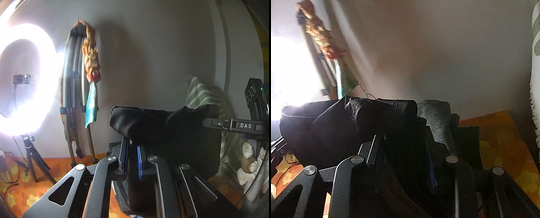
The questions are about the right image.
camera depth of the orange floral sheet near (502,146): 37.4 centimetres
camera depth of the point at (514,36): 31.1 centimetres
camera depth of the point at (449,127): 29.9 centimetres
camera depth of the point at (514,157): 32.9 centimetres
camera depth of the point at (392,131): 10.8 centimetres
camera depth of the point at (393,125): 10.8 centimetres
